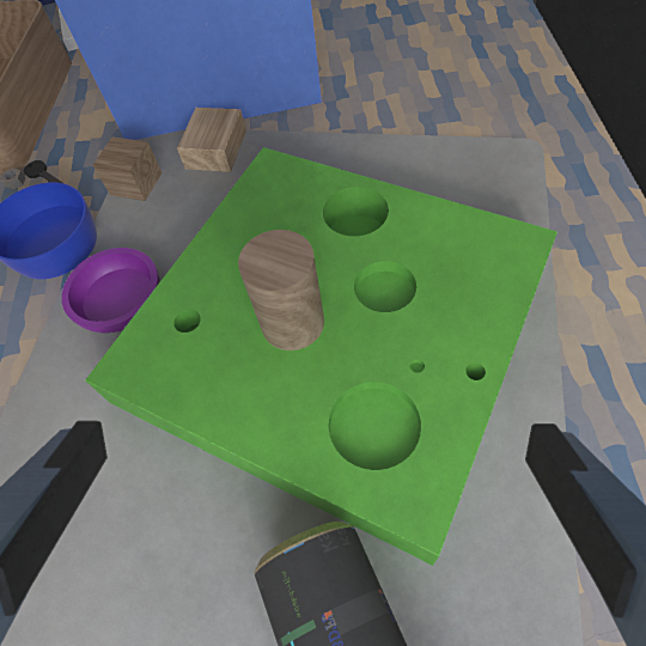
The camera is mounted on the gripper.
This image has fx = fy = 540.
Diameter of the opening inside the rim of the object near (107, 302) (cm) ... 5.8
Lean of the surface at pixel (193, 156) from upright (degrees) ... 0
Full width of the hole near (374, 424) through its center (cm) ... 4.9
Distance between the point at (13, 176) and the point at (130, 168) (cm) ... 13.4
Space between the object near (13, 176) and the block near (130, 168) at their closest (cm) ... 8.5
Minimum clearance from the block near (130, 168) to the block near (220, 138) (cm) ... 2.0
